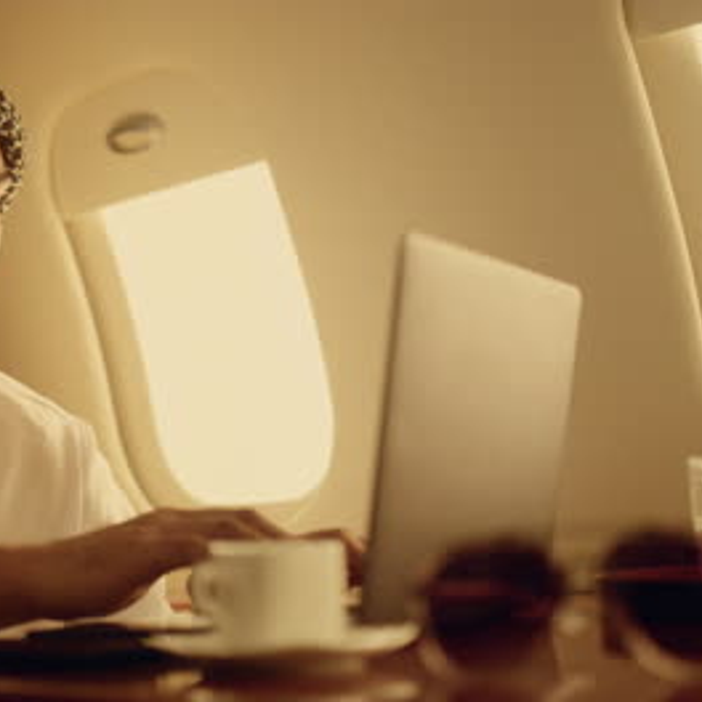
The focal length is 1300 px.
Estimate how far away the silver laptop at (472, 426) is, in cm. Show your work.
Endpoints: (438, 238), (391, 621)
Physical span ≈ 30.9 cm
Span in pixels = √((438 − 391)² + (621 − 238)²) = 386 px
Distance = focal length × physical span / span in pixels = 1300 × 30.9 / 386 = 104.1 cm
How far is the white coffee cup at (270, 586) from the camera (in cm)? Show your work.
Endpoints: (190, 592), (347, 592)
Physical span ≈ 10.9 cm
Span in pixels = 347 − 190 = 157 px
Distance = focal length × physical span / span in pixels = 1300 × 10.9 / 157 = 90.3 cm
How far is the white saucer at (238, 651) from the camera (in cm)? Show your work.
Endpoints: (154, 649), (418, 636)
Physical span ≈ 18.8 cm
Span in pixels = √((418 − 154)² + (649 − 636)²) = 264 px
Distance = focal length × physical span / span in pixels = 1300 × 18.8 / 264 = 92.6 cm
